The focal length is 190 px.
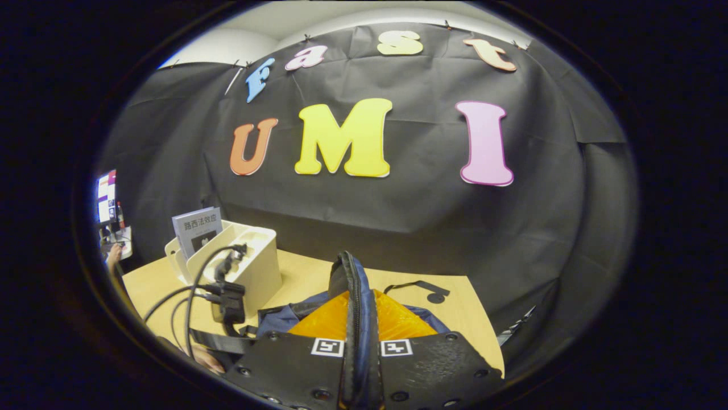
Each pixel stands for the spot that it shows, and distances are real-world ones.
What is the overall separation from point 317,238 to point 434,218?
0.407 meters

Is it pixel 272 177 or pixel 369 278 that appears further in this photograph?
pixel 272 177

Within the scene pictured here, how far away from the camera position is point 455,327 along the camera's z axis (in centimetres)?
35.2

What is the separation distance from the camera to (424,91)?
17.28 inches

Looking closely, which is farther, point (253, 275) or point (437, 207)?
point (437, 207)

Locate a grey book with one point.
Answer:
(197, 228)

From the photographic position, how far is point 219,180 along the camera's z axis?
0.737 metres

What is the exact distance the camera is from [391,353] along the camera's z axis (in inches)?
2.35

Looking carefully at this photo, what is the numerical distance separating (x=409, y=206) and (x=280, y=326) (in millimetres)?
481

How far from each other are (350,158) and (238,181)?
552 mm

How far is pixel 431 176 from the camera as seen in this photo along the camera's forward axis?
483mm

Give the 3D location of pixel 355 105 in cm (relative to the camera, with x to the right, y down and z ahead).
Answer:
(-1.6, -44.3, 51.7)

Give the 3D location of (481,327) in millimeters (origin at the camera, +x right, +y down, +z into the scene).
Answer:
(310, 307, 328)

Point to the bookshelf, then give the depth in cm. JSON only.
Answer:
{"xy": [256, 267], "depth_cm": 35.9}

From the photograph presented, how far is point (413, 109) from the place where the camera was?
0.463 m

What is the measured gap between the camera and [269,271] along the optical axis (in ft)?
1.388

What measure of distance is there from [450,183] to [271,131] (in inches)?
28.43

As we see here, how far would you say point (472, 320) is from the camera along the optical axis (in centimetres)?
36.1

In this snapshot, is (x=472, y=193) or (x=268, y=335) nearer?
(x=268, y=335)
